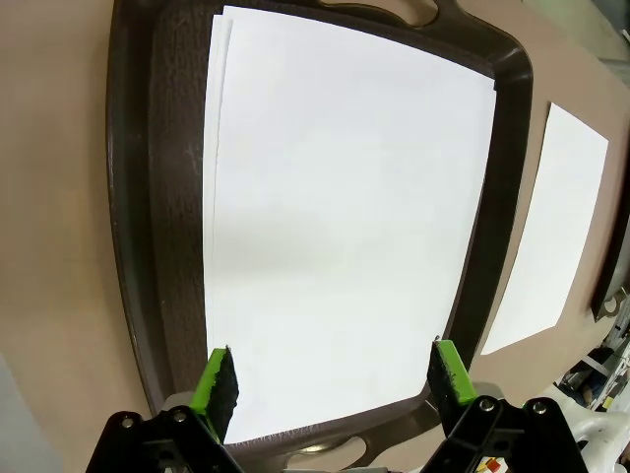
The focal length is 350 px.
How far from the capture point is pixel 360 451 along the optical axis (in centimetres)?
34.6

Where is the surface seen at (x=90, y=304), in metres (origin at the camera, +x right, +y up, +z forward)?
(-0.133, -0.031, 0.175)

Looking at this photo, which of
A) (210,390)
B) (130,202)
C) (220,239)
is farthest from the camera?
(220,239)

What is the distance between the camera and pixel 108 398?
0.200 meters

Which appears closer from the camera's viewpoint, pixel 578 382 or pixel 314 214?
pixel 314 214

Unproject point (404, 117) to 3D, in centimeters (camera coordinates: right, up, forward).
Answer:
(5.6, 8.9, 21.9)

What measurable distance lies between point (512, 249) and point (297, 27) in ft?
0.979

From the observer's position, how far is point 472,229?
287 mm

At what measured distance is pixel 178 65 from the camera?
0.498ft

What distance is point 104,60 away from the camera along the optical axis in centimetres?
13.4

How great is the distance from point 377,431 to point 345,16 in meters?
0.369

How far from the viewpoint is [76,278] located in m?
0.167

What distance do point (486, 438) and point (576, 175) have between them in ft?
1.379

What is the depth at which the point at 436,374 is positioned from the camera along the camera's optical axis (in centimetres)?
12.5

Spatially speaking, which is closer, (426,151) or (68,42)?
(68,42)

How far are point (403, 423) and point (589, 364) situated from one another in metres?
2.604

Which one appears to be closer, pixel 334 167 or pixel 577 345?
pixel 334 167

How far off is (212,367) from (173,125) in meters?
0.120

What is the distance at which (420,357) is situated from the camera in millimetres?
324

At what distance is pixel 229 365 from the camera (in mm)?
133

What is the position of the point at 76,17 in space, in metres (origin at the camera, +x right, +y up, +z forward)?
(-0.120, 0.116, 0.117)

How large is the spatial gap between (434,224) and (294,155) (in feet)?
0.420

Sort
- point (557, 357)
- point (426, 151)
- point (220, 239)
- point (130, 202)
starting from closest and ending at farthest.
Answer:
point (130, 202) → point (220, 239) → point (426, 151) → point (557, 357)
